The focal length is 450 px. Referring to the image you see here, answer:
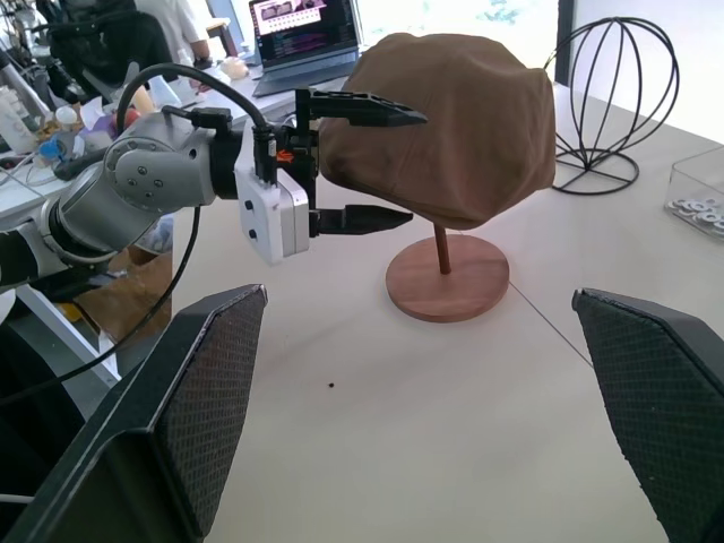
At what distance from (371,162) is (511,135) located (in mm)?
108

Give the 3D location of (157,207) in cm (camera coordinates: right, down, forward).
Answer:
(-14.7, -4.7, 32.8)

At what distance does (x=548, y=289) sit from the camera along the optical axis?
0.490 metres

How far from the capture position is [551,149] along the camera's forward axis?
37.5 centimetres

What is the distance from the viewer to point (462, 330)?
0.467 metres

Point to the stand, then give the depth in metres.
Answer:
(446, 277), 0.524 metres

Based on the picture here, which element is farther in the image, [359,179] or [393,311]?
[393,311]

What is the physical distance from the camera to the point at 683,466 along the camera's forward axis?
6.9 cm

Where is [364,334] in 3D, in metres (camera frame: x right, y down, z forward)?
(0.009, 0.070, 0.494)

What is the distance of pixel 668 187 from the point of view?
58.4 centimetres

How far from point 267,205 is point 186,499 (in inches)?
8.32

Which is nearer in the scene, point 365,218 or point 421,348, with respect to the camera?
point 365,218

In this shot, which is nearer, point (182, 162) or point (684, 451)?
point (684, 451)

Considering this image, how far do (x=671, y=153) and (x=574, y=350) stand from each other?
41.5 cm

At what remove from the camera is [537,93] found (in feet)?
1.145

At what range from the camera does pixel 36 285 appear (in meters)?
0.378

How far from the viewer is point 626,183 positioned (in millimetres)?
605

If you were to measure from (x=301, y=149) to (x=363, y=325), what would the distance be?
0.254 metres
